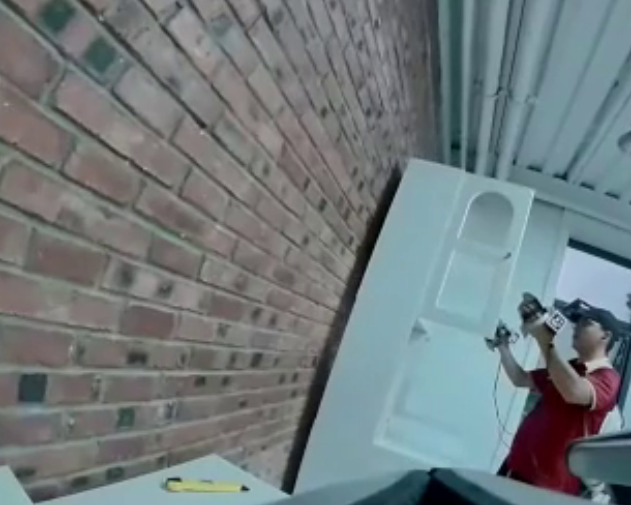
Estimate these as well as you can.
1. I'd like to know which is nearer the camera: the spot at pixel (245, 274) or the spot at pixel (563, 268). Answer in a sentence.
That would be the spot at pixel (245, 274).
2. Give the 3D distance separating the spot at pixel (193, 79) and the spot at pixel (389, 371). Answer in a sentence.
That's roughly 993 mm.
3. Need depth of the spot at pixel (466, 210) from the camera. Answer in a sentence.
The camera is 1143 mm from the spot at pixel (466, 210).
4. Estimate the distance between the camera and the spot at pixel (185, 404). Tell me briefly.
Depth: 636 mm.
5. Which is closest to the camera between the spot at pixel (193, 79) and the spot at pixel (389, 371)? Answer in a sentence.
Pretty sure it's the spot at pixel (193, 79).
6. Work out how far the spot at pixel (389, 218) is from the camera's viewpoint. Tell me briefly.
Estimated at 1251 mm.
